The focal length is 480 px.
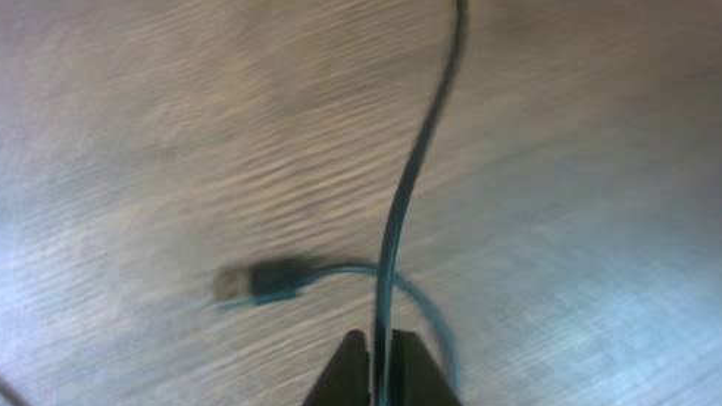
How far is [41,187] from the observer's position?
0.542 ft

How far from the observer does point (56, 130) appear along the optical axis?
165mm

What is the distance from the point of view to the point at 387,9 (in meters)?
0.179

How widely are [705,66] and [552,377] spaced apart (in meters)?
0.153

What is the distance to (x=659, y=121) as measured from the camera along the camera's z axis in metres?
0.199

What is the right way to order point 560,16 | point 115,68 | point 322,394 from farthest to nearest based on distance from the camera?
point 560,16 > point 115,68 > point 322,394

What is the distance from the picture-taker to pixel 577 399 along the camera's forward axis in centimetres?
20.1

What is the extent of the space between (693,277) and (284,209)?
0.597 feet

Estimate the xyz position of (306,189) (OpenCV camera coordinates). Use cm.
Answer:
(-2.0, -0.5, 17.8)

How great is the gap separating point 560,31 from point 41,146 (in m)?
0.199

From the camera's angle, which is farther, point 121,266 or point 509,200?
point 509,200

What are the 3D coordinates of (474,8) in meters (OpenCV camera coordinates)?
(0.045, -0.078, 0.184)

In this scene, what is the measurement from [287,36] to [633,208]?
0.160m

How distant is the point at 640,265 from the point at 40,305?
232 millimetres

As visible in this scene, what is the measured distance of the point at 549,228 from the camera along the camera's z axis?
0.637ft

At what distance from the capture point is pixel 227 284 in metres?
0.176

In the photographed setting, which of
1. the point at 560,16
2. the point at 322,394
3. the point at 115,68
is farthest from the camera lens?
the point at 560,16

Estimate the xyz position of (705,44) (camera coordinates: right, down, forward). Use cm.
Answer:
(15.4, -7.1, 20.1)

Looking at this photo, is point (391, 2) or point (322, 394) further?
point (391, 2)

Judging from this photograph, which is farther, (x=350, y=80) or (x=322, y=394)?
(x=350, y=80)

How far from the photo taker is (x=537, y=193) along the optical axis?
19.3 cm

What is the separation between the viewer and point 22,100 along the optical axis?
162 mm
